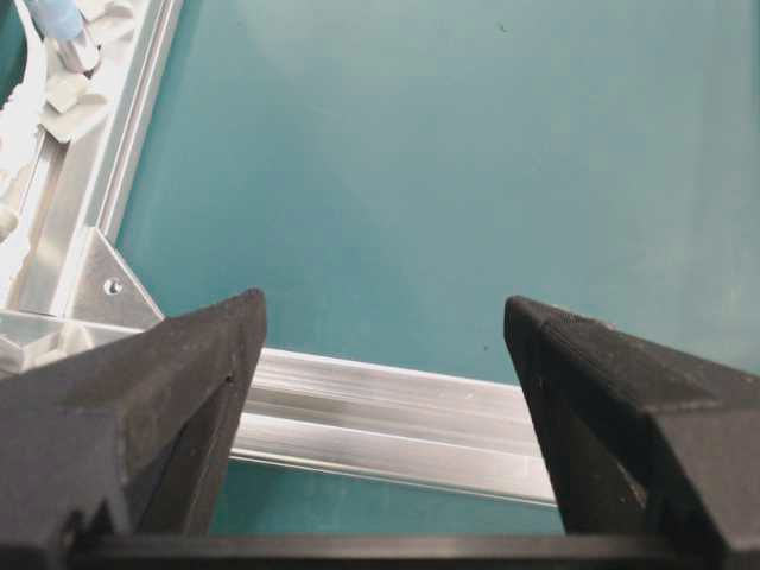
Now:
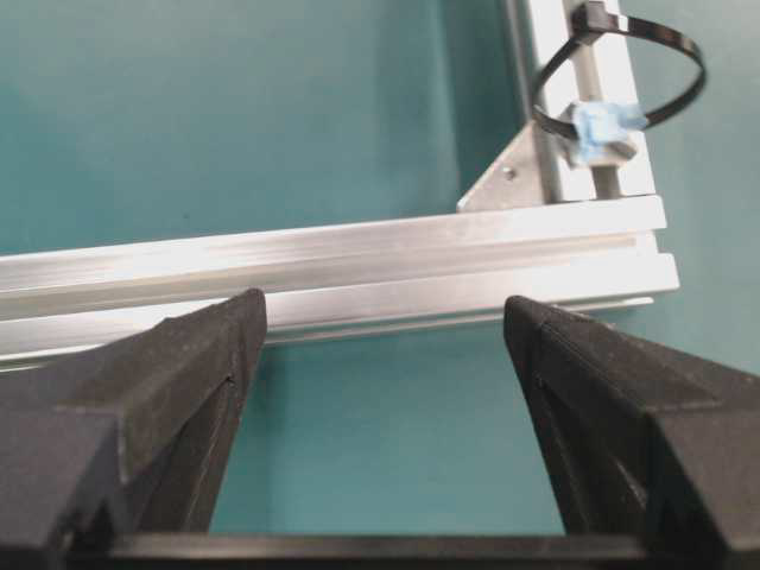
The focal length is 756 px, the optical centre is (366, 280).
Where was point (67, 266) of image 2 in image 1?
[391, 384]
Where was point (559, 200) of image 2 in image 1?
out of view
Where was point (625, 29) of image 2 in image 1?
out of view
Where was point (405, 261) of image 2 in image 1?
hidden
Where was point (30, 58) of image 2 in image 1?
[360, 154]
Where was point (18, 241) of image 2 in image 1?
[318, 333]
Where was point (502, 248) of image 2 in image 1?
out of view
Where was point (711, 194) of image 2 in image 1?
out of view
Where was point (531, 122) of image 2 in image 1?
out of view
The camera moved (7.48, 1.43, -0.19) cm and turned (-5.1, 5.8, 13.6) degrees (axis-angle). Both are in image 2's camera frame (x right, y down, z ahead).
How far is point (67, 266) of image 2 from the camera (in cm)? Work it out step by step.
In image 1: (391, 384)
Lens distortion: small
Corrected for the turn = (391, 384) rotated by (5.1, -5.8, -13.6) degrees = (331, 317)
Disparity in x = 331 − 67 = 264 px
Pixels from centre = 331 − 366 = -35 px
Depth = (focal length × move right − pixels from centre × move ahead) / disparity = (756 × 7.48 − (-35) × (-0.19)) / 264 = (5654.88 − 6.65) / 264 = 5648.23 / 264 = 21.4 cm
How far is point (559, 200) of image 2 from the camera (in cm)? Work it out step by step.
In image 1: out of view, so can't triangulate
Depth by eye ≈ 22.6 cm
